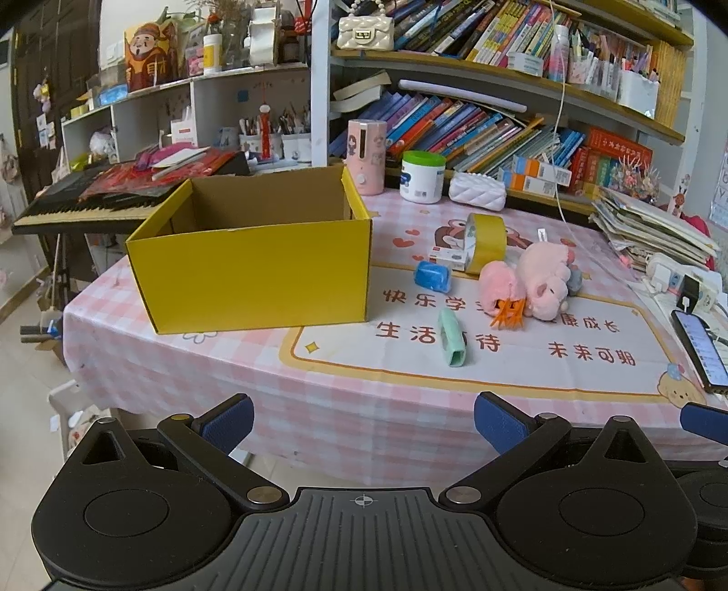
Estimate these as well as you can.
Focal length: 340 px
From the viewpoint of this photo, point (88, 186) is 29.0in away.
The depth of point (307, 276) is 12.7in.
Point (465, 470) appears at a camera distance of 12.6in.
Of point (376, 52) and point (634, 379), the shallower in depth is point (634, 379).
